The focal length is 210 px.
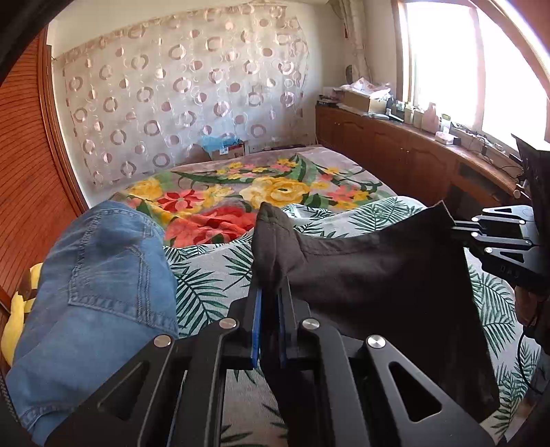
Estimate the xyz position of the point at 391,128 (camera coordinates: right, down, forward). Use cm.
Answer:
(85.0, -72.3, 118.6)

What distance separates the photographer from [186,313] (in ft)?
0.720

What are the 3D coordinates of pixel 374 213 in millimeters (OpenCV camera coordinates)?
(186, -34, 343)

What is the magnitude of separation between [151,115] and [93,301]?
1.831m

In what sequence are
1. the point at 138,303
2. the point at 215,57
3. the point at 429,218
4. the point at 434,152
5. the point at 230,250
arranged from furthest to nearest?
the point at 215,57
the point at 434,152
the point at 230,250
the point at 429,218
the point at 138,303

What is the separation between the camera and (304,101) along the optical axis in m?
1.716

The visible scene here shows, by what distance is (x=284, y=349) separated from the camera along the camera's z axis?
0.067 meters

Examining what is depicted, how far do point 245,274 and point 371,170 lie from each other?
159.0 cm

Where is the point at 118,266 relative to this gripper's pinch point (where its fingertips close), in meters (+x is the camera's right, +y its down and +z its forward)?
(-0.119, -0.008, 0.005)

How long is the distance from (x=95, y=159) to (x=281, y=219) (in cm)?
207.1

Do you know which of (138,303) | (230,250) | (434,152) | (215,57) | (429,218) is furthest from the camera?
(215,57)

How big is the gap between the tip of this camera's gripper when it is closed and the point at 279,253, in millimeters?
24

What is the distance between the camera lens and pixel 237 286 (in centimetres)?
24.8

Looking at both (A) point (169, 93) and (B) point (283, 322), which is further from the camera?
(A) point (169, 93)

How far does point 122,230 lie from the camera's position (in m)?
0.165

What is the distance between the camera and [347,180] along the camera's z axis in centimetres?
97.2

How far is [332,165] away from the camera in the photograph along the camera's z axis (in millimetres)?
1116

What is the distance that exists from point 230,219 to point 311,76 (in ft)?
5.618

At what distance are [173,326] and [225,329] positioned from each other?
0.106 meters

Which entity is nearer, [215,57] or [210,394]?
[210,394]

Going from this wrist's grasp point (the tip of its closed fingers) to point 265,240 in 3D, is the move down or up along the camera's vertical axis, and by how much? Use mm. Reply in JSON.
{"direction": "up", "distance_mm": 30}

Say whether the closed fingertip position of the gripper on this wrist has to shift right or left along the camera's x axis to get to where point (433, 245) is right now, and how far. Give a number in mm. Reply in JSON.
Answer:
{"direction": "right", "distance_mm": 167}

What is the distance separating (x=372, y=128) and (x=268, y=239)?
5.359 ft

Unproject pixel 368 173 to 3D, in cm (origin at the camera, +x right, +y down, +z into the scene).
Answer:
(53.6, -31.7, 103.3)

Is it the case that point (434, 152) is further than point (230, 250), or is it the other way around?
point (434, 152)

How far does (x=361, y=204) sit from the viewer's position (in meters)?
0.810

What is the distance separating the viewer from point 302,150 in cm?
131.9
